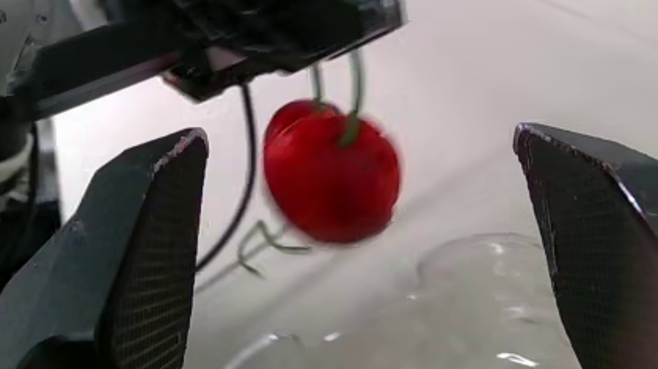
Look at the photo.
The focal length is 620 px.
Before the grasp: does the red cherry near [333, 189] fit within a 0.5 inches grip aperture? -> no
